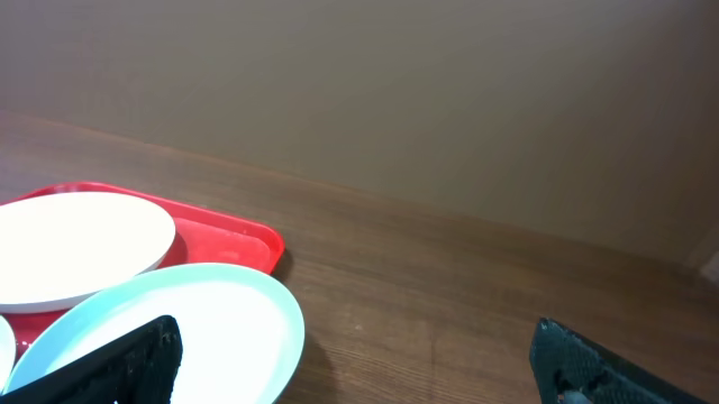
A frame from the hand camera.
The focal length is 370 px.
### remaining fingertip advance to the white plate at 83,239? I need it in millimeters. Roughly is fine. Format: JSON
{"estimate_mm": 243}

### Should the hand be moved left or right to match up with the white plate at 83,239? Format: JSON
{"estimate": "left"}

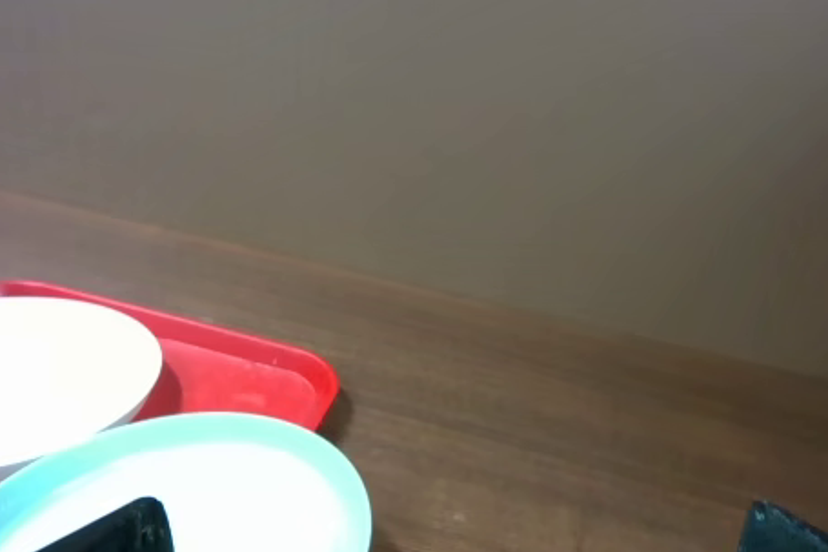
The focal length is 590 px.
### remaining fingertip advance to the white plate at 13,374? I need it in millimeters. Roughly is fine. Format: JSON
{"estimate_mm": 243}

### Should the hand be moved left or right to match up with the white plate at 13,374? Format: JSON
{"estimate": "left"}

